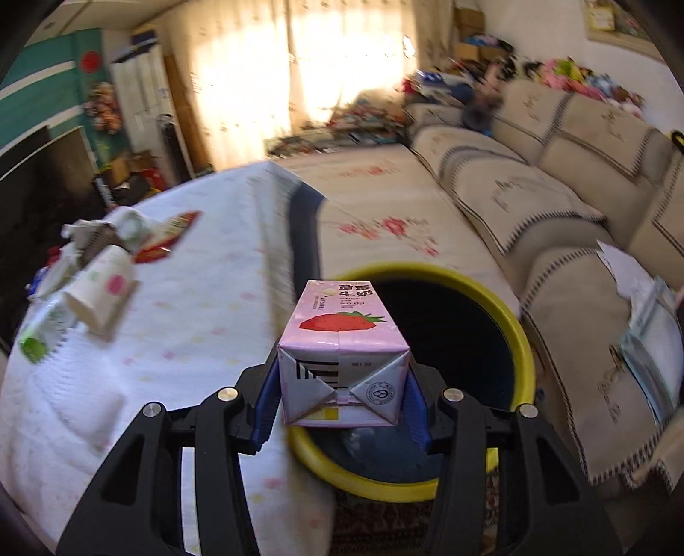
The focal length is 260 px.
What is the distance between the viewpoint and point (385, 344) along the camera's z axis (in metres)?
0.090

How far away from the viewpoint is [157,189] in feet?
6.020

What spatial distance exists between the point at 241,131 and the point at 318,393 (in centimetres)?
290.9

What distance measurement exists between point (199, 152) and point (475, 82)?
2716mm

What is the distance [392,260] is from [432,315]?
723mm

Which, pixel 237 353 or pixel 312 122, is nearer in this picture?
pixel 237 353

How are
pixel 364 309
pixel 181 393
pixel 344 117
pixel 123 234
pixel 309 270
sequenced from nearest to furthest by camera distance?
pixel 364 309 < pixel 181 393 < pixel 123 234 < pixel 309 270 < pixel 344 117

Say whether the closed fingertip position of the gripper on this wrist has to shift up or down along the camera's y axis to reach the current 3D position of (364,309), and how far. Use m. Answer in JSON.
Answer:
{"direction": "up", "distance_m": 0.023}

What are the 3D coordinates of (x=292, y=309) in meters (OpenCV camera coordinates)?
(-0.052, 0.032, 0.286)

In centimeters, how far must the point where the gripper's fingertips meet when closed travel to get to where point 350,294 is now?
3.3

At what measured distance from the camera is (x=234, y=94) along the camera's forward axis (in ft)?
6.587

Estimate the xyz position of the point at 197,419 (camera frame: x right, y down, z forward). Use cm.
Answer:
(-4.1, 4.0, 6.0)

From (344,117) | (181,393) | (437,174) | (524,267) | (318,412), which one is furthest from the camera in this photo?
(344,117)

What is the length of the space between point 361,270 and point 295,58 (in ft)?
8.736

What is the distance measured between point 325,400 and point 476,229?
1188 mm

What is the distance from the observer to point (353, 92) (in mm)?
2105

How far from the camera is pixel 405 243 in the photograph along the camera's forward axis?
3.497 feet

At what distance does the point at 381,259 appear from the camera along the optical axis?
39.67 inches

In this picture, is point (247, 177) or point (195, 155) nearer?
point (247, 177)

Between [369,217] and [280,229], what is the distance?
3.170ft

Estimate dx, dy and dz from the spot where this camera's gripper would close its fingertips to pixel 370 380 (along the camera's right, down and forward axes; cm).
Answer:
(1.0, 0.0, -3.9)

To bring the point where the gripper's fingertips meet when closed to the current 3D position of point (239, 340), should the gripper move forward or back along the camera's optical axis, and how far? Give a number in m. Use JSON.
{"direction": "forward", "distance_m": 0.054}

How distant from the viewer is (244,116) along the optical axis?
2.191m

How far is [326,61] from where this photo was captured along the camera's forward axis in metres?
1.869

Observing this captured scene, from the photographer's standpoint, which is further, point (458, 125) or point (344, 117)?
point (344, 117)

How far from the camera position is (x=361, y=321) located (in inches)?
4.24

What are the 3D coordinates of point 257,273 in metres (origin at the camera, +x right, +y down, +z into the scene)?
(-0.074, -0.007, 0.231)
